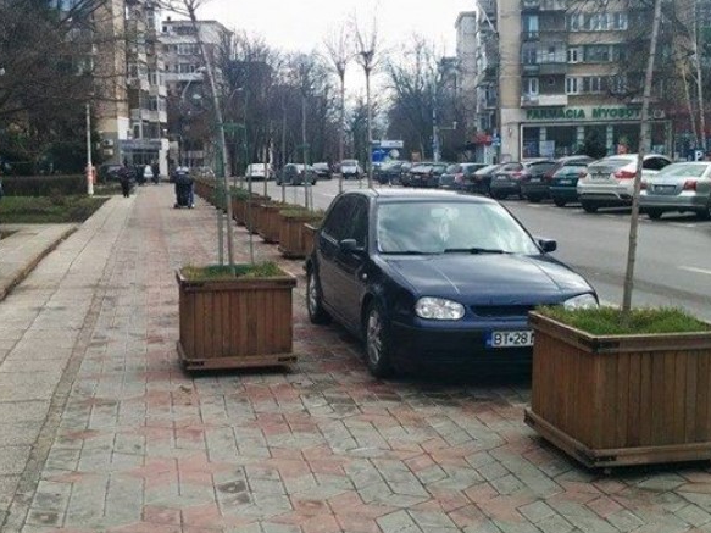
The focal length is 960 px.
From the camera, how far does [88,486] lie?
16.7ft

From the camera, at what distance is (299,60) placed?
58.3 meters

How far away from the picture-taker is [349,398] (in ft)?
22.7

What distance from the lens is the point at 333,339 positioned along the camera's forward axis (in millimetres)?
9346

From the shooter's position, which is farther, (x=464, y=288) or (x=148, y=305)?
(x=148, y=305)

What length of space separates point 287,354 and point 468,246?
6.07ft

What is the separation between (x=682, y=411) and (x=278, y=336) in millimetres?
3540

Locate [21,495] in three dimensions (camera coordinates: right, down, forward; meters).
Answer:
(-1.72, 1.18, 4.96)

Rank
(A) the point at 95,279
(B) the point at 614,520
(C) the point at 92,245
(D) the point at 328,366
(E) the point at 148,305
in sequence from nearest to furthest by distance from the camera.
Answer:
(B) the point at 614,520
(D) the point at 328,366
(E) the point at 148,305
(A) the point at 95,279
(C) the point at 92,245

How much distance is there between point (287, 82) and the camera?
52749 millimetres

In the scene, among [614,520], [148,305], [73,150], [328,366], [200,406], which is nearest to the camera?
[614,520]

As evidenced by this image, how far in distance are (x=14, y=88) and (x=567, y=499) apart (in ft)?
78.0

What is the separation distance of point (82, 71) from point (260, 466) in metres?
25.4

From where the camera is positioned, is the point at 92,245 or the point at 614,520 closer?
the point at 614,520

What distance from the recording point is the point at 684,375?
5033 millimetres

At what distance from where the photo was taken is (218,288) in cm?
759

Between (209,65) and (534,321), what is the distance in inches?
196

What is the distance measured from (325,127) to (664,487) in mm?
69626

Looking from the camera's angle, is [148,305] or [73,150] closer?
[148,305]

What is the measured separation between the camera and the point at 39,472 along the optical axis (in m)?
5.32

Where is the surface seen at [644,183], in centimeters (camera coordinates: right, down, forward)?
(775, -222, 2568)

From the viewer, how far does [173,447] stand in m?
5.75

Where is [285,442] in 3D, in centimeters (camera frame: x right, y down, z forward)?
(-42, 106, 582)
